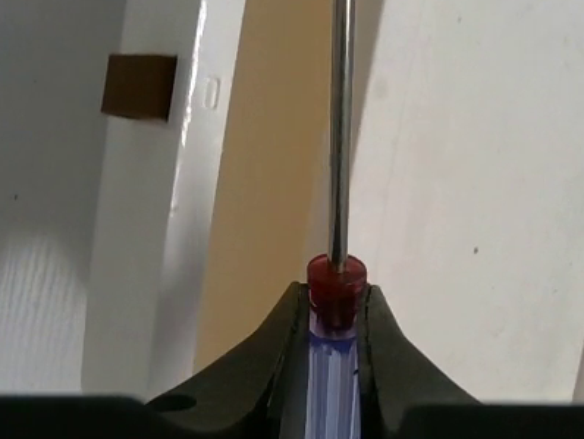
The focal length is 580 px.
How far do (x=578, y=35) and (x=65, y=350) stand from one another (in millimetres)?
352

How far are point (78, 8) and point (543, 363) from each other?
13.12 inches

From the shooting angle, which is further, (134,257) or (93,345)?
(93,345)

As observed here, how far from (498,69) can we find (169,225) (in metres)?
0.139

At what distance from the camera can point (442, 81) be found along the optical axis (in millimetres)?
205

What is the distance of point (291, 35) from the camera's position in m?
0.216

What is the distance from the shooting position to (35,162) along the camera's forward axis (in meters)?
0.364

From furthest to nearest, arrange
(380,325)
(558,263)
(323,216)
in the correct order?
(558,263)
(323,216)
(380,325)

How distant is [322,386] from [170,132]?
0.089 metres

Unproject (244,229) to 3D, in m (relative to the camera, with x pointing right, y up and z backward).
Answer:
(-0.018, -0.004, -0.223)

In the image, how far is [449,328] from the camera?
227 mm

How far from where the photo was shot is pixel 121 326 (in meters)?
0.203

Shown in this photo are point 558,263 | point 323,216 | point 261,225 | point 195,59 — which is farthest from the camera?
point 558,263

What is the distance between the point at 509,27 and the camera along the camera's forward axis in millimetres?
220

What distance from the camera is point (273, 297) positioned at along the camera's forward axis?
0.212 m

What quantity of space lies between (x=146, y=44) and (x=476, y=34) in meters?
0.119

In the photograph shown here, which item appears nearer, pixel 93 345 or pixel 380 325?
pixel 380 325

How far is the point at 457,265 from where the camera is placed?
22.4 cm

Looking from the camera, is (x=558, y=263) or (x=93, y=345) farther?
(x=558, y=263)

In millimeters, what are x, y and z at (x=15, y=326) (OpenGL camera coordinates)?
(-168, -66, -371)

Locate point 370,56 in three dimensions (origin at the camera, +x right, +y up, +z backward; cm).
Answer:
(2.5, 5.1, -17.9)

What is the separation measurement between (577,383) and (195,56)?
251 mm

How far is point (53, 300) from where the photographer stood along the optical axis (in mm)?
381
